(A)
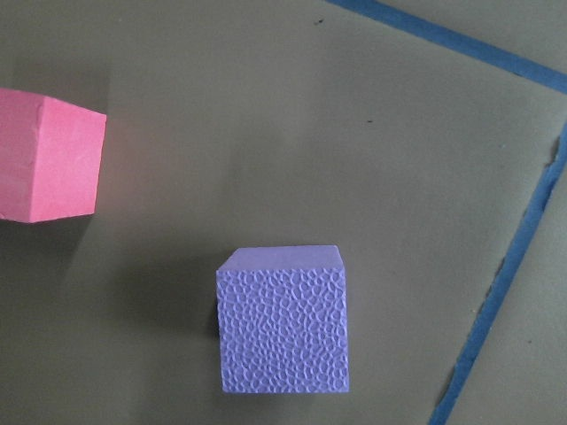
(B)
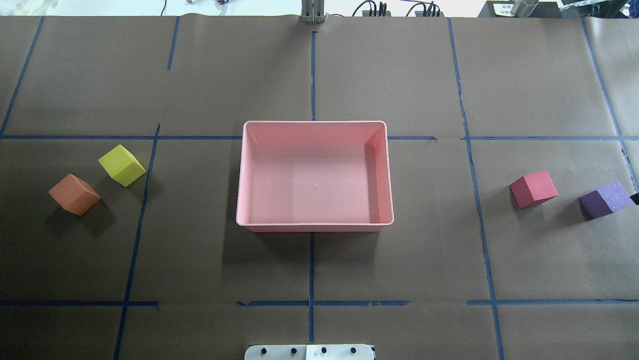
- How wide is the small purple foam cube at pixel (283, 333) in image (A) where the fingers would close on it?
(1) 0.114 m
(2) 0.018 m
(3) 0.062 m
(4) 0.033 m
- (3)
